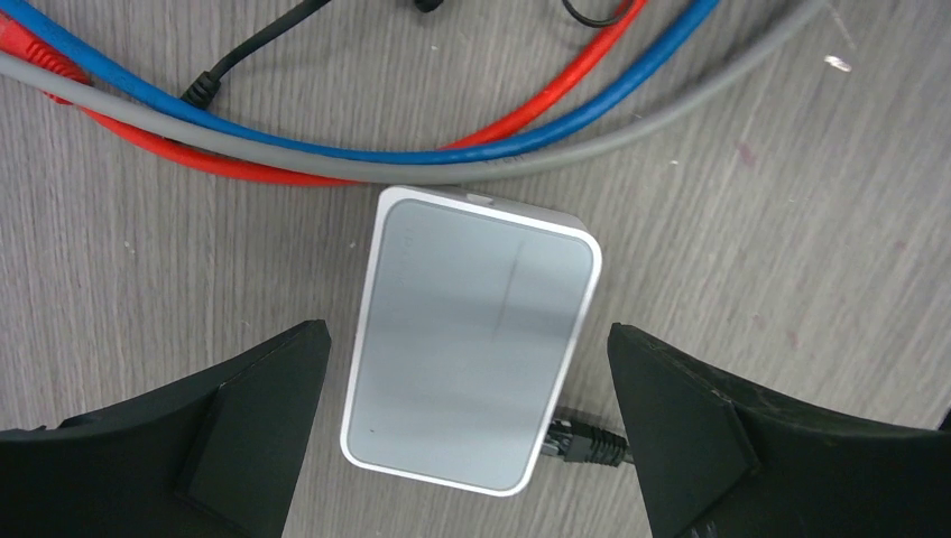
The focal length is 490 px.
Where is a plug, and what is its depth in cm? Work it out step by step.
Pixel: (578, 439)
Opposite edges: (585, 462), (591, 426)
Span in pixels = √((591 − 585)² + (462 − 426)²) = 36 px
Actual span ≈ 1.3 cm
Depth = focal length × actual span ÷ span in pixels = 490 × 1.3 ÷ 36 = 17.7 cm
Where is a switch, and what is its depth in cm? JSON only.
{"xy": [471, 336], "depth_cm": 15.5}
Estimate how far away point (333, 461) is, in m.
0.202
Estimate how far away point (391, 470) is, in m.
0.174
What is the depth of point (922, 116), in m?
0.150
